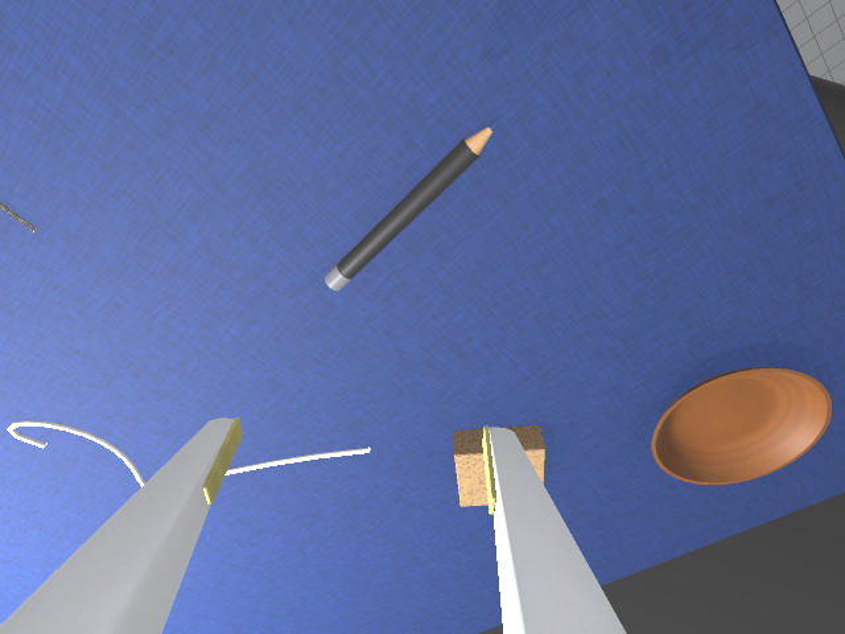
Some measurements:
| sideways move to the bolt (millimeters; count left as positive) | 235 |
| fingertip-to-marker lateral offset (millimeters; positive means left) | -4 |
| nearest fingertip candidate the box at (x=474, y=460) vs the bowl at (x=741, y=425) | box |
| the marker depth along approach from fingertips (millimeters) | 181 |
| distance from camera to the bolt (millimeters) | 309 |
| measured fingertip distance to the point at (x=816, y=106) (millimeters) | 298 |
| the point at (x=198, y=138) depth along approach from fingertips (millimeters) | 191 |
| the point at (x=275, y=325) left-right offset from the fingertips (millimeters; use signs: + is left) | 93 |
